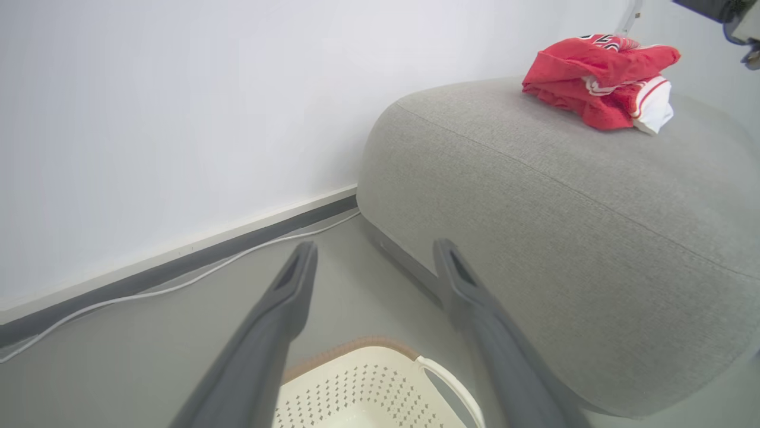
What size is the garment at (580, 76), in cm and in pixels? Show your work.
True size ≈ 19.5 cm
Endpoints: (531, 66), (668, 94)
Apparent size = √((668 − 531)² + (94 − 66)²) = 140 px
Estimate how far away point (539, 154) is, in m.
0.345
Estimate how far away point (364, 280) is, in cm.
60.2
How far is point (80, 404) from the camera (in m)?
0.367
